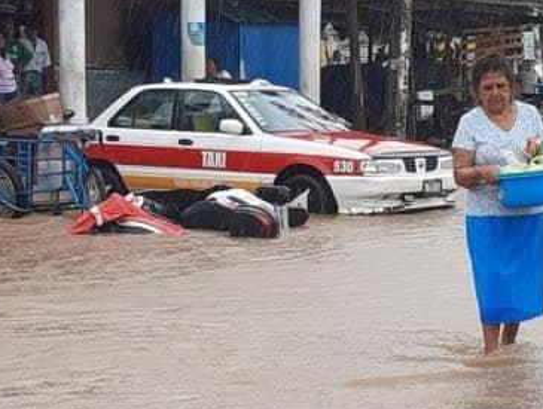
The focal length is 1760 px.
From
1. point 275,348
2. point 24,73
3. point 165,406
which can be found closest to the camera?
point 165,406

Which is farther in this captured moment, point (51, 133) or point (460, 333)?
point (51, 133)

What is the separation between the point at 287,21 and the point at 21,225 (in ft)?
49.5

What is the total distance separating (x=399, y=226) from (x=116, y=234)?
9.15 ft

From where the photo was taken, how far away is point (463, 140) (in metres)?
9.26

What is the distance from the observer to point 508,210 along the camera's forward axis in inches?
362

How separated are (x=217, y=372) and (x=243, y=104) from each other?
8.71 meters

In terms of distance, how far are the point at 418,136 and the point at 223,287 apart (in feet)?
57.3

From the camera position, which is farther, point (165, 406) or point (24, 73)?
point (24, 73)

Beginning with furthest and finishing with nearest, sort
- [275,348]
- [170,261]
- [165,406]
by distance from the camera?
[170,261], [275,348], [165,406]

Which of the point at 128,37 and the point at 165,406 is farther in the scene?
the point at 128,37

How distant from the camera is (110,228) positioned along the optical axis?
15473 millimetres

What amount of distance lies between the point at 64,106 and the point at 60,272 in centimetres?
1022

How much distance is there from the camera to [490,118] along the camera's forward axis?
9316 millimetres

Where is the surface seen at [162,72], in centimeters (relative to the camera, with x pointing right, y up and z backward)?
(-173, 211, -2807)

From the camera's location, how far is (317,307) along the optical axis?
37.6 ft

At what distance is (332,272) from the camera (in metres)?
13.2

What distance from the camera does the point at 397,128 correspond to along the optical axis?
85.3 feet

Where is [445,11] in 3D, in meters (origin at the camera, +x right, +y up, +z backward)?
(3.29, 3.65, -33.50)

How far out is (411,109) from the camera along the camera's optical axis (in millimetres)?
27997

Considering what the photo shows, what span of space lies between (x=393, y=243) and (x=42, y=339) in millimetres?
5637

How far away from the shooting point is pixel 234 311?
443 inches

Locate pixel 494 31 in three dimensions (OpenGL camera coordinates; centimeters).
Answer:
(403, 311, -3202)
